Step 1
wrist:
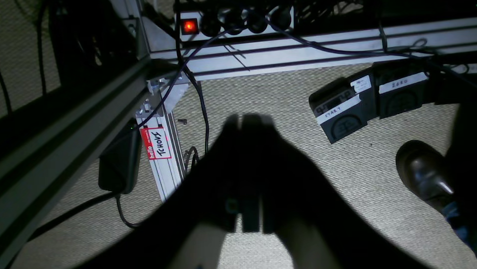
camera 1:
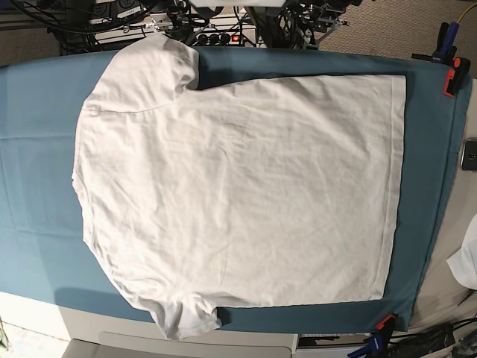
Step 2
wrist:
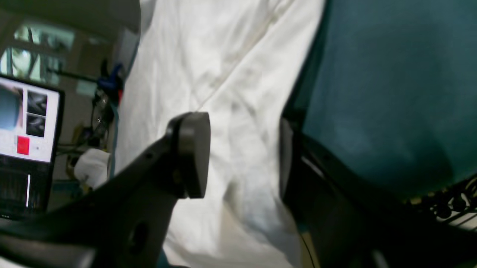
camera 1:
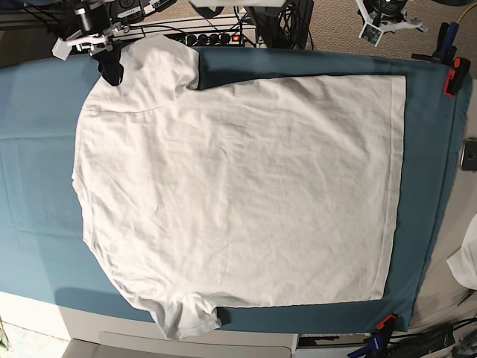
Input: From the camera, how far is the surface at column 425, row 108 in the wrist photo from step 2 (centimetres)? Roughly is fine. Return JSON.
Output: {"answer_cm": 9}
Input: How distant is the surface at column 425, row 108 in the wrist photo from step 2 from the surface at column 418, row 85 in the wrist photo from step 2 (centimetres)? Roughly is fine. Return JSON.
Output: {"answer_cm": 1}
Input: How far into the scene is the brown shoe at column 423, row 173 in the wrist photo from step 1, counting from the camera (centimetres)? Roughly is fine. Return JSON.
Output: {"answer_cm": 75}
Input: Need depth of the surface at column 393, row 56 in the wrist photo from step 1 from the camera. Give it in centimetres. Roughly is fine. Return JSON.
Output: {"answer_cm": 53}
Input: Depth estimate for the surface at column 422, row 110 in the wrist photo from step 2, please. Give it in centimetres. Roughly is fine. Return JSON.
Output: {"answer_cm": 9}
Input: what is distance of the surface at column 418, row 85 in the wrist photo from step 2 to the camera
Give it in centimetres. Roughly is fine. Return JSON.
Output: {"answer_cm": 9}
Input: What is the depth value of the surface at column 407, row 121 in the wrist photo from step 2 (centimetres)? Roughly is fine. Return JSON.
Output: {"answer_cm": 9}
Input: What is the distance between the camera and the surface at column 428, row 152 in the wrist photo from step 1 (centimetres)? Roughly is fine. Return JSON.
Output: {"answer_cm": 76}
